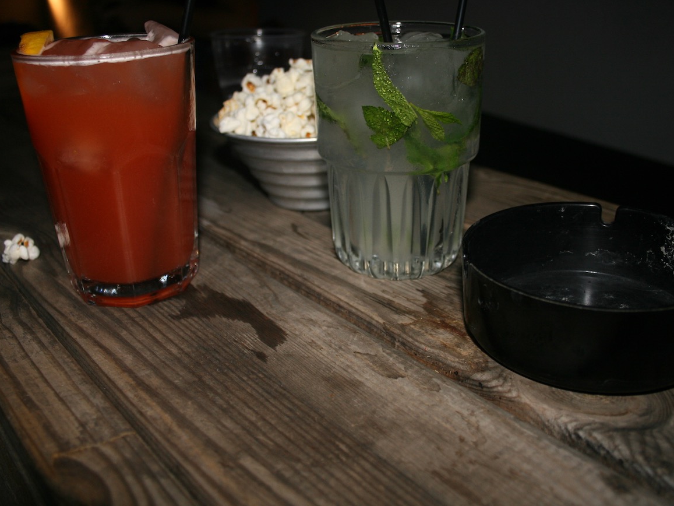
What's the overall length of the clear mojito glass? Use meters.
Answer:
0.119 m
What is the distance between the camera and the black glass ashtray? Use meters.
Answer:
0.397 m
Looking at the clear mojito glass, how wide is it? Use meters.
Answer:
0.074 m
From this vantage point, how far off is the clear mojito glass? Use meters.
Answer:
0.416 m
